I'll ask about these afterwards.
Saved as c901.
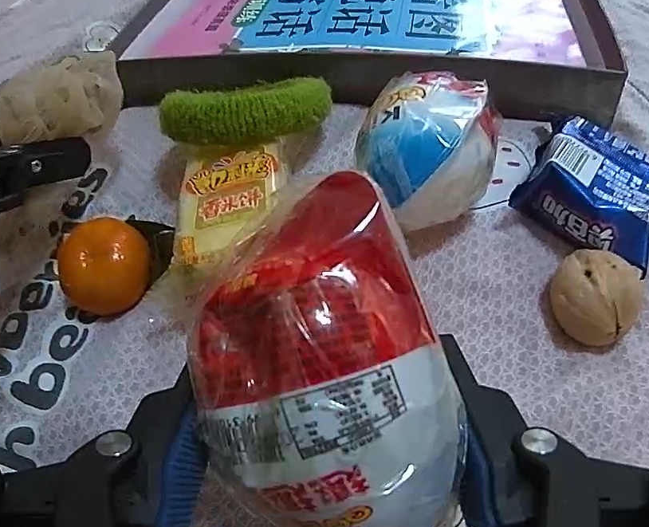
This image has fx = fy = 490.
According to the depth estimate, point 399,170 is 0.149 metres from the camera.
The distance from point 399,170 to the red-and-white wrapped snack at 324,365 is 0.087 metres.
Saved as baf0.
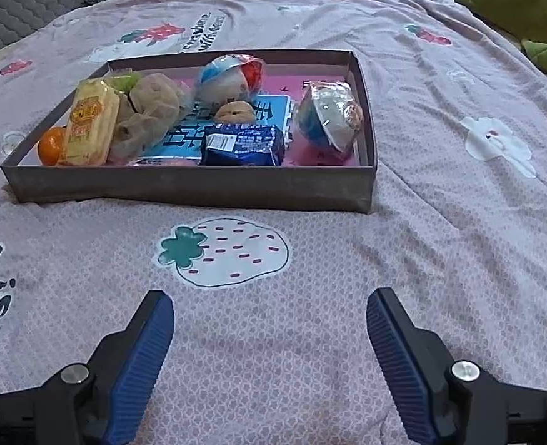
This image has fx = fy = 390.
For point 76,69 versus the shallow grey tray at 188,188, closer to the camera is the shallow grey tray at 188,188.
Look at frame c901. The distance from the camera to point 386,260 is 0.092 metres.
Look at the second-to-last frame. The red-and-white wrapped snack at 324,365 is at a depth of 0.079 metres.
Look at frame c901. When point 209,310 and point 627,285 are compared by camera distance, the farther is point 627,285.
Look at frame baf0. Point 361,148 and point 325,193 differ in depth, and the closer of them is point 325,193.
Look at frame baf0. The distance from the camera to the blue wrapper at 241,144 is 0.266 metres.
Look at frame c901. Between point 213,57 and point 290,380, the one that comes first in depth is point 290,380.
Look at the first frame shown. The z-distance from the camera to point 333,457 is 0.076 metres.
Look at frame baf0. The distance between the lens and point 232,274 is 0.207 metres.
